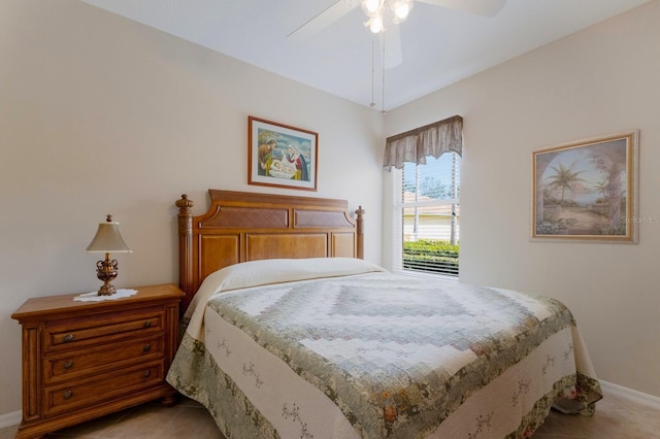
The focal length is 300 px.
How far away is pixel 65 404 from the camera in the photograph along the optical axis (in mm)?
1626

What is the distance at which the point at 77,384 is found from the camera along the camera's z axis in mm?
1659

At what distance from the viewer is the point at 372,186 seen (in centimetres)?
376

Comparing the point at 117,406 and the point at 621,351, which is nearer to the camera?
the point at 117,406

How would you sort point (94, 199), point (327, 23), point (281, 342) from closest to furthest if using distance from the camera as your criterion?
point (281, 342)
point (327, 23)
point (94, 199)

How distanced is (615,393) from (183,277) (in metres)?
3.25

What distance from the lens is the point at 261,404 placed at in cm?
124

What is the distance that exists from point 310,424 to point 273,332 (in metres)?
0.41

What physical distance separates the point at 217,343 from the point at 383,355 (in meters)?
1.05

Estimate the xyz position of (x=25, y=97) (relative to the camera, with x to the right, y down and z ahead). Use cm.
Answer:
(-190, -76, 185)

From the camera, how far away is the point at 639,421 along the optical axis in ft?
5.93

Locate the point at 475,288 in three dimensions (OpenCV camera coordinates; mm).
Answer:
(1062, 499, 2162)

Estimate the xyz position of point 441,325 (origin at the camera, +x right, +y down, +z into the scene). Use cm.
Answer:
(52, 49, 137)

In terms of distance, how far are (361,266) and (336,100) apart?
1899 millimetres

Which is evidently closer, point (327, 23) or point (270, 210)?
point (327, 23)

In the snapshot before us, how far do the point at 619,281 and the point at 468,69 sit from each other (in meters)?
2.14

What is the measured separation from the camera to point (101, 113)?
2.08 metres

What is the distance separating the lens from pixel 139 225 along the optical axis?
221cm

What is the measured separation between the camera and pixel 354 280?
2.47 m

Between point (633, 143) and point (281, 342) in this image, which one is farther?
point (633, 143)

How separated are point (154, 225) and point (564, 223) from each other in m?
3.21

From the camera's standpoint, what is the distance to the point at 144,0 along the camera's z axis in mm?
2008

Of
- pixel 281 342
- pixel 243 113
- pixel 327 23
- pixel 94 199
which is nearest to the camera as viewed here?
pixel 281 342
